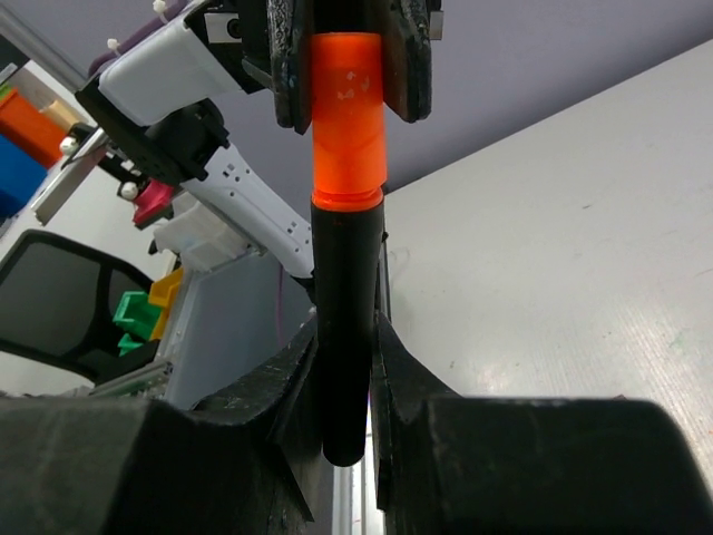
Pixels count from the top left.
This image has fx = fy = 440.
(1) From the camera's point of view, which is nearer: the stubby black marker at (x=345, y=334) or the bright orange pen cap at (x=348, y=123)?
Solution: the bright orange pen cap
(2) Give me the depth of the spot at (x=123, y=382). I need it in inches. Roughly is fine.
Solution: around 36 inches
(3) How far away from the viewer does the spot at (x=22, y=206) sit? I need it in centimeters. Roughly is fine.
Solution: around 213 centimeters
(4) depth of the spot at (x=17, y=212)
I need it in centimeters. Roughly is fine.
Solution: around 209 centimeters
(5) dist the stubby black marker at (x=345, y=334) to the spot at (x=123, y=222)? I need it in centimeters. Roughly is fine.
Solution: around 205 centimeters
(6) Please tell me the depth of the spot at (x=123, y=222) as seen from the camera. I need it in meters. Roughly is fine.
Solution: around 1.86 meters
